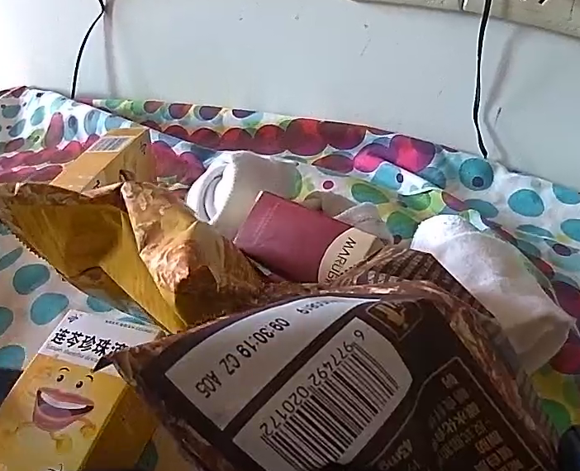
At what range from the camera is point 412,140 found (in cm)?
35.1

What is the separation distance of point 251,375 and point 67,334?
13.6 centimetres

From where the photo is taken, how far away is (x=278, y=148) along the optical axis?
391mm

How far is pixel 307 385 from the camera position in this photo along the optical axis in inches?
3.59

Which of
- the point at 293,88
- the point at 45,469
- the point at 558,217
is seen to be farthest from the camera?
the point at 293,88

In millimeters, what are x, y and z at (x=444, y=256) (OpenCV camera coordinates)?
(58, 8, 187)

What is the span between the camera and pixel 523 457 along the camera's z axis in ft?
0.310

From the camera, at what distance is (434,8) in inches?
12.01

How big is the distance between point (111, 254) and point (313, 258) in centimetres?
7.4

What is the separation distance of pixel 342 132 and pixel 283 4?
0.109 metres

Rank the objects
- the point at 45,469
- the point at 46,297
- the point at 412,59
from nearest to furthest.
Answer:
the point at 45,469 < the point at 46,297 < the point at 412,59

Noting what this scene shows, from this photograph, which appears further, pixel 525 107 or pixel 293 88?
pixel 293 88

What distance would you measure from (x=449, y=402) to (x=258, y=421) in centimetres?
4.1

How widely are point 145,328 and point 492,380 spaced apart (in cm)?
13.8

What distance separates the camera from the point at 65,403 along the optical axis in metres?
0.164

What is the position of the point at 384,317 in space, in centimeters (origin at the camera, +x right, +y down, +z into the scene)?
(1.9, 1.7, 10.2)

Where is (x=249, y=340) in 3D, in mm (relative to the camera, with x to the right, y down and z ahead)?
(-8, 20, 95)

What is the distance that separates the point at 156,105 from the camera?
434mm

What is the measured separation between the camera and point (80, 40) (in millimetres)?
466

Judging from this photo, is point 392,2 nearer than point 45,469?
No

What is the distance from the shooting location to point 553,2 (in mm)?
258

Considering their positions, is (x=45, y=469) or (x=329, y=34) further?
(x=329, y=34)
